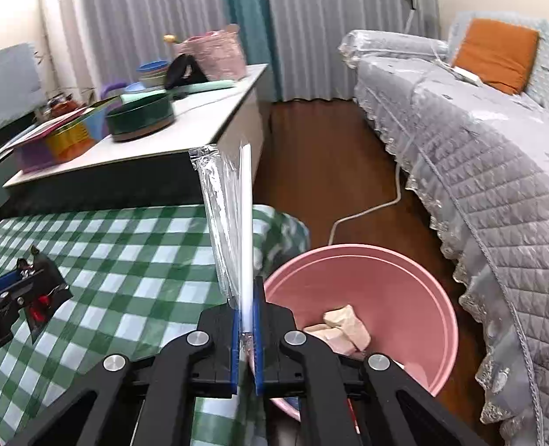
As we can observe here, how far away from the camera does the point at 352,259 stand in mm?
370

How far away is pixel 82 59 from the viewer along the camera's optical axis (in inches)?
54.48

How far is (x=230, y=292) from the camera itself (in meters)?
0.11

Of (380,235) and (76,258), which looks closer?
(76,258)

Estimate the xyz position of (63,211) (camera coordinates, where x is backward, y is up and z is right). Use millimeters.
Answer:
(-445, 24, -446)

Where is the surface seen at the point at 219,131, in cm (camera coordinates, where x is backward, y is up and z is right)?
(-41.5, 15.0, -8.7)

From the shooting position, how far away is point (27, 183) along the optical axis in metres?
0.41

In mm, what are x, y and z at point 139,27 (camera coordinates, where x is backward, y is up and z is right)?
(-1590, 1646, -1072)

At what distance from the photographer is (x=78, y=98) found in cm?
148.8

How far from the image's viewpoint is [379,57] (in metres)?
1.26

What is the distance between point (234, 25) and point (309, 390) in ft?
3.45

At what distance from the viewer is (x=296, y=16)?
5.237ft

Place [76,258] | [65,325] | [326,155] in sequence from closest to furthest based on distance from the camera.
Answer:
[65,325] → [76,258] → [326,155]

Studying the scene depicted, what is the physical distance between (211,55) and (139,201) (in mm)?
606

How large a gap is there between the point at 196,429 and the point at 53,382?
17.7 centimetres

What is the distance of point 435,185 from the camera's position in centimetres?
65.0

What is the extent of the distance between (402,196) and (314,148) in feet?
1.80

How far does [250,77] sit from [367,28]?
1.49 meters

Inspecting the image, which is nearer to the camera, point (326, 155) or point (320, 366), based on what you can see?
point (320, 366)

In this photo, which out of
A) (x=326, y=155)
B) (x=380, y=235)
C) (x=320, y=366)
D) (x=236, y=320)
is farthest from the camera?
(x=326, y=155)

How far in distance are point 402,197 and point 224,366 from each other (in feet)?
3.28

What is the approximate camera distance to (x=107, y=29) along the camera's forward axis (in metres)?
1.55

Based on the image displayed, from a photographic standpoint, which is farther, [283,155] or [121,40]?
[121,40]
